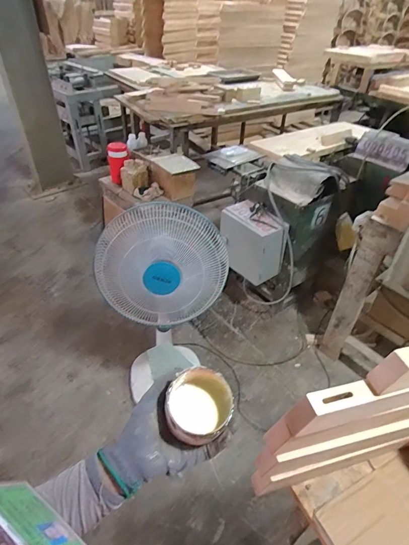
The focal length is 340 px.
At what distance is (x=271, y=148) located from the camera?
2083mm

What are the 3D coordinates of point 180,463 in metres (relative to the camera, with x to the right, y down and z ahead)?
(-0.028, 0.222, 0.395)

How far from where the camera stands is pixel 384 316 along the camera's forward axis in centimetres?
167.5

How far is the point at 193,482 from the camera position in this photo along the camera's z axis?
52.38 inches

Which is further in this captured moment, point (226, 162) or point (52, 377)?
point (226, 162)

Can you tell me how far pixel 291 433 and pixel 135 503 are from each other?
108.2cm

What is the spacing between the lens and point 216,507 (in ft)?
4.18

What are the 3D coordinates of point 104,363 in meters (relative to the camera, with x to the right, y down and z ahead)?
(-0.512, 0.466, 1.731)

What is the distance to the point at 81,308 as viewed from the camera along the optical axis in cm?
206.5

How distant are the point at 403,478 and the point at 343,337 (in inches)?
44.31

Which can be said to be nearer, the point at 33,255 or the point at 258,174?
the point at 258,174

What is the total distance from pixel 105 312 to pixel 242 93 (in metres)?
1.79

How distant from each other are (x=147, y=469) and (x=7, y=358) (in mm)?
1696

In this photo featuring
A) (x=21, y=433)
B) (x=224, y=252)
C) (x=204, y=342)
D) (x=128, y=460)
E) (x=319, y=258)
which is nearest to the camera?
(x=128, y=460)

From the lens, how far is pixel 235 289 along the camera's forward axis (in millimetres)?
2269

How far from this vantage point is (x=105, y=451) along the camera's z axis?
15.33 inches

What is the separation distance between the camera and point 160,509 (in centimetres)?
126.0

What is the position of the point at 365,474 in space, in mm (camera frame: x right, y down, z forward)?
(295, 369, 620)

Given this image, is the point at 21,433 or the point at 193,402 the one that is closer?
the point at 193,402

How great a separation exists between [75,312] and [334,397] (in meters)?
1.82

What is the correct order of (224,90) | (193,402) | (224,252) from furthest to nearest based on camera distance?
(224,90)
(224,252)
(193,402)

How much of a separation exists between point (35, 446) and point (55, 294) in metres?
0.95

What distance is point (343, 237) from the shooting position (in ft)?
6.19
